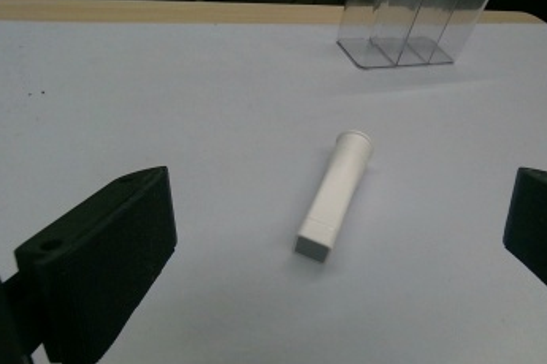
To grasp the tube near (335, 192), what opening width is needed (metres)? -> 0.02 m, roughly.
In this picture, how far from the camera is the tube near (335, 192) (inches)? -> Around 8 in.
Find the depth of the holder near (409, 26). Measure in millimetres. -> 329 mm, roughly.
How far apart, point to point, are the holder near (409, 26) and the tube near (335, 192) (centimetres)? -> 22 cm or so.
